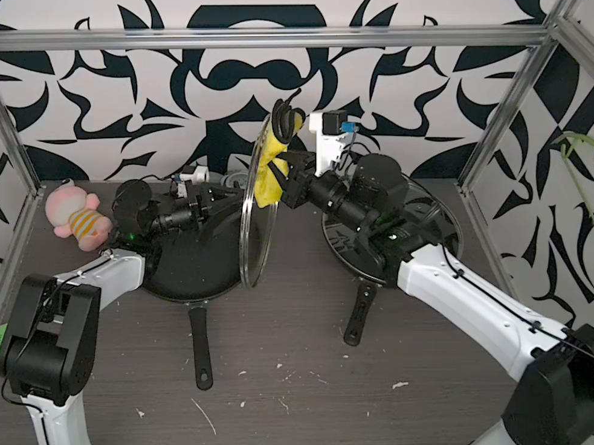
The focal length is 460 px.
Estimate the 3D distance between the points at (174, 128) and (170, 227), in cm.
45.5
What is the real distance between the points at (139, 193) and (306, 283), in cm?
48.4
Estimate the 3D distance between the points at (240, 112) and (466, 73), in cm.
52.2
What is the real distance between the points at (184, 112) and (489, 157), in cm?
79.2
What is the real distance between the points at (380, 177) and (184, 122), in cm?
66.6
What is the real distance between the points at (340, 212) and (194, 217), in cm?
24.6
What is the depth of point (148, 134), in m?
1.162
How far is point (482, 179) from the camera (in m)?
1.223
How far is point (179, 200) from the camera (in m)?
0.787
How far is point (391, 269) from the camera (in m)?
0.596
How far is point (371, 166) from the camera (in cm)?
58.7
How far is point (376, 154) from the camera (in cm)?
60.0
